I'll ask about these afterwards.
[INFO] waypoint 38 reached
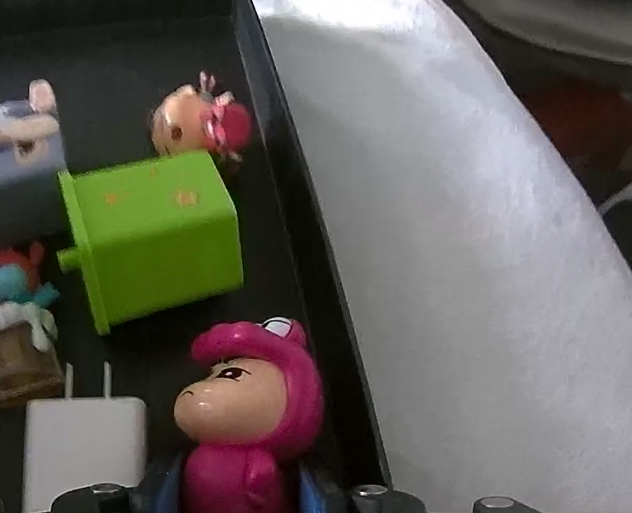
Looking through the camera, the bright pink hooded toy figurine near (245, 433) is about 12 centimeters away.
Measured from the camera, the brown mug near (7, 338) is 15 centimeters away.
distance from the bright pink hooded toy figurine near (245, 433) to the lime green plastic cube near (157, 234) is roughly 6 centimeters
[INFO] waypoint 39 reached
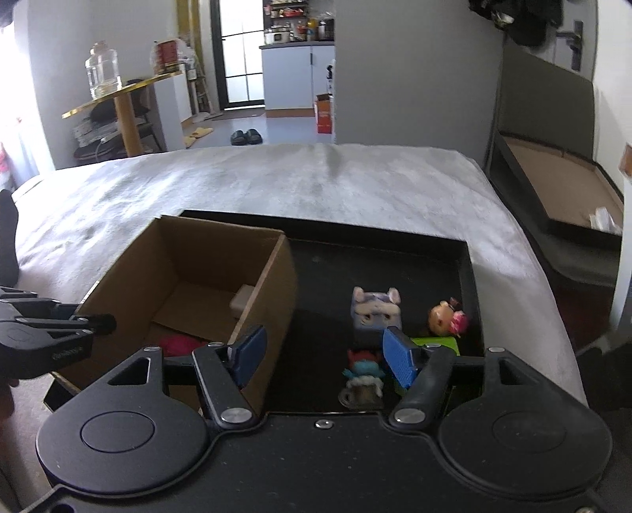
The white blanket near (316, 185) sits 50 centimeters from the camera.
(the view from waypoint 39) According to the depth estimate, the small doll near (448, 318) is 24 centimeters from the camera.
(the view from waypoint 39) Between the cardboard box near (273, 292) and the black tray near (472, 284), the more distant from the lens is the black tray.
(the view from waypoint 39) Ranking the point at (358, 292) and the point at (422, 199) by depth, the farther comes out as the point at (422, 199).
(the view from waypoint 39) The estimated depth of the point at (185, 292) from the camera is 29 centimeters.
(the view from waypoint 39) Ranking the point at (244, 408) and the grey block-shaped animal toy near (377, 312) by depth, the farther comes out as the grey block-shaped animal toy near (377, 312).
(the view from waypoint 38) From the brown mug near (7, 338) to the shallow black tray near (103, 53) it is 16 centimeters.
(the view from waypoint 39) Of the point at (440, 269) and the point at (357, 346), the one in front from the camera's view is the point at (357, 346).
